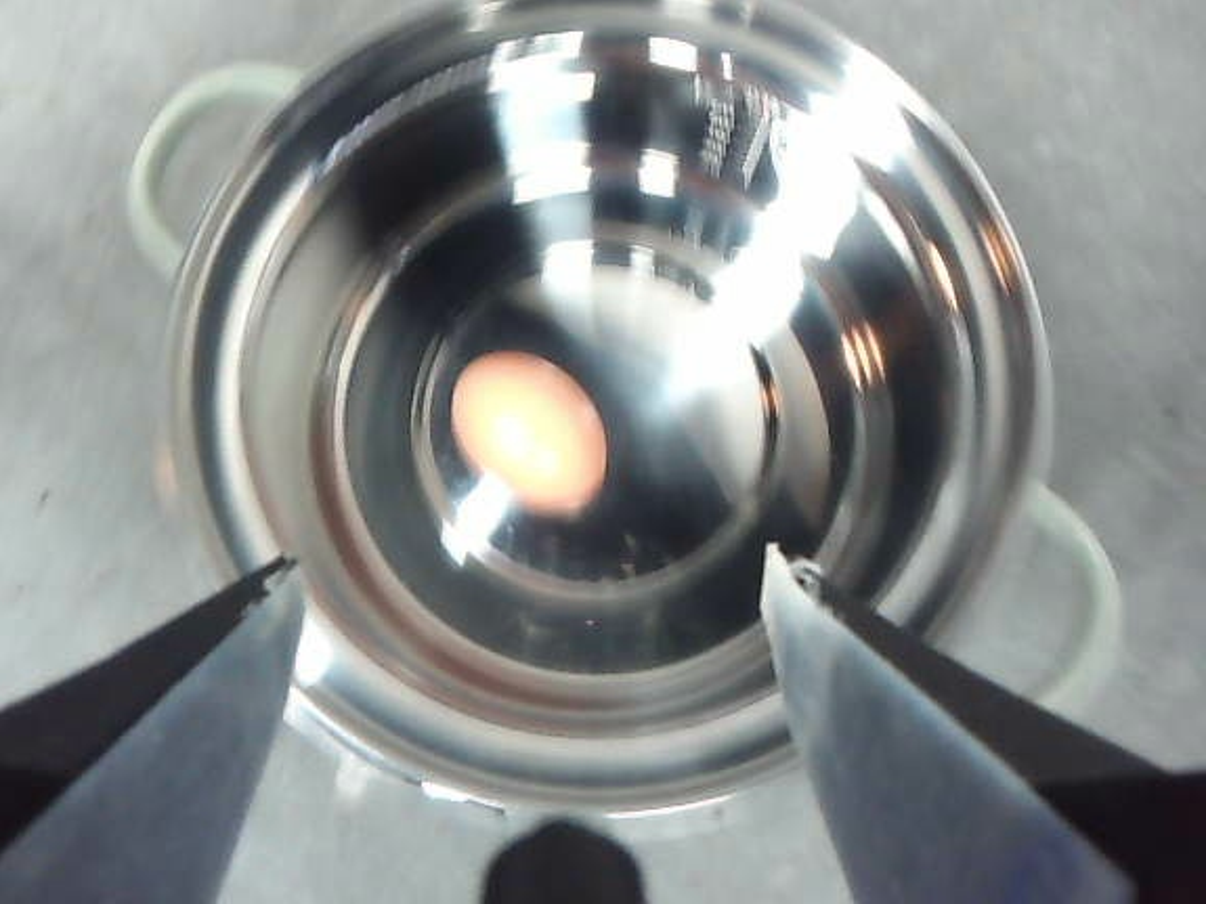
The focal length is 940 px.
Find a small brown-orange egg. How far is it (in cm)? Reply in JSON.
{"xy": [527, 426], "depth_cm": 34.6}
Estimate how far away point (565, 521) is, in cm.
34.1
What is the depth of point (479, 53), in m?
0.268
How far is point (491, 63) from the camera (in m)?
0.271
